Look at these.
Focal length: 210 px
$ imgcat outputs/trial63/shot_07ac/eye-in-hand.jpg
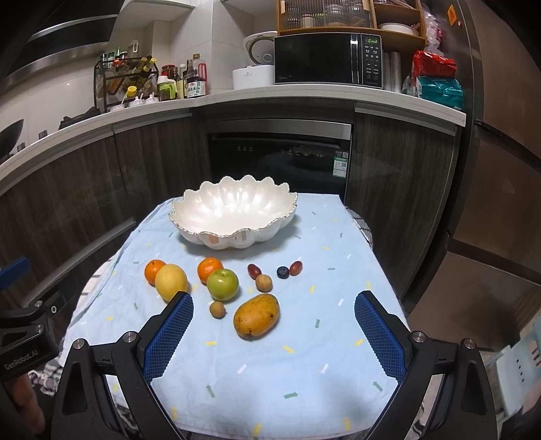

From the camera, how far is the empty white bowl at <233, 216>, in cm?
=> ~51.0 cm
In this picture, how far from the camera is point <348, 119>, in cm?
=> ~51.9 cm
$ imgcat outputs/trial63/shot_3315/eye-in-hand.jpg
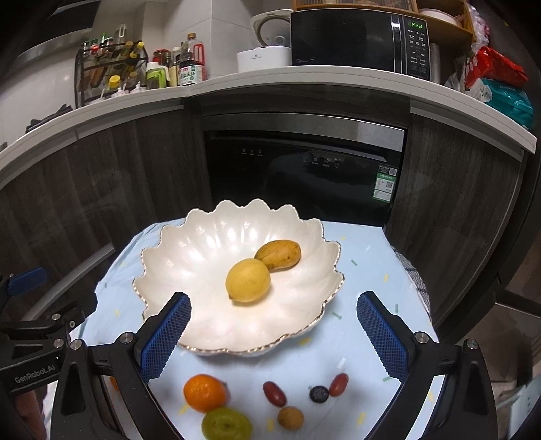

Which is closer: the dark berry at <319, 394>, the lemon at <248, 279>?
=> the dark berry
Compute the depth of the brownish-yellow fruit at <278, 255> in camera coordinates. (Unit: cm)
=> ~31.1 cm
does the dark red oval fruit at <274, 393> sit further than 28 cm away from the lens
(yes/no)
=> no
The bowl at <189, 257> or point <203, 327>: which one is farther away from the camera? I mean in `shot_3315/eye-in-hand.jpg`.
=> the bowl at <189, 257>
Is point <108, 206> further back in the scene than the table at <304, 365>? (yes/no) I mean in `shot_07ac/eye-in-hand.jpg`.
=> yes
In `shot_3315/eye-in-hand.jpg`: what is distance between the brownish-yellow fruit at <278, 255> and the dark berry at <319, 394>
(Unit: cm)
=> ~20.3 cm
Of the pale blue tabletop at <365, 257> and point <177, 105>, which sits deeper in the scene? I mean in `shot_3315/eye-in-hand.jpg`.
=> point <177, 105>
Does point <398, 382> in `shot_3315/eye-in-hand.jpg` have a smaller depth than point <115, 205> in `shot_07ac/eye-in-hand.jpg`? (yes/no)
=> yes
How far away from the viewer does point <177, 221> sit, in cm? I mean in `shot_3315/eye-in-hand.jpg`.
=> ~45.3 cm
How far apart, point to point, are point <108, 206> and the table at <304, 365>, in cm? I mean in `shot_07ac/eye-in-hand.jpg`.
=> ~72.2 cm
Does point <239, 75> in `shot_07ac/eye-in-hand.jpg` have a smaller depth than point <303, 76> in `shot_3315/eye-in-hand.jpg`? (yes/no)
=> no
